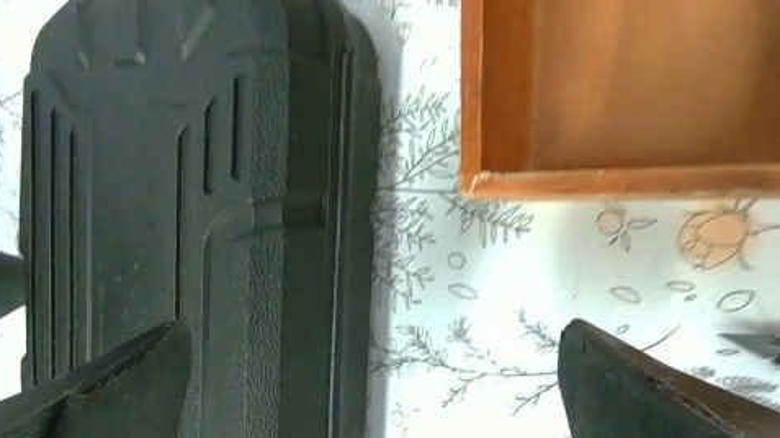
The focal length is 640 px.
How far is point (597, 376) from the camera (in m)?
0.123
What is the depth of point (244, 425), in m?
0.200
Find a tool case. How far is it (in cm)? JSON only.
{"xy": [203, 100], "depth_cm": 20.1}
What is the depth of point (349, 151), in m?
0.213
